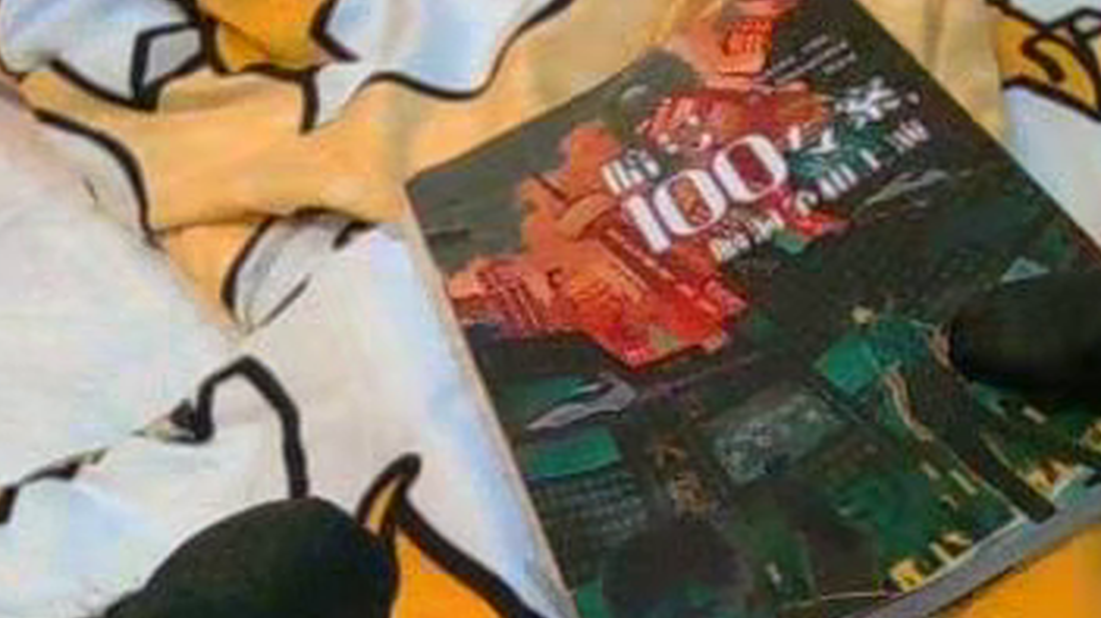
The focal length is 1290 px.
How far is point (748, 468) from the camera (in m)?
0.287
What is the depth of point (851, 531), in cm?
27.0
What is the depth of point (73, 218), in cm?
46.2
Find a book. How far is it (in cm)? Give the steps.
Position in the image: (710, 268)
Edge pixels: (521, 481), (1037, 189)
Size in pixels = √((1037 − 521)² + (481 − 189)²) = 593 px
Real size ≈ 14.0 cm
Distance from the camera = focal length × real size ÷ size in pixels = 1290 × 14.0 ÷ 593 = 30.5 cm
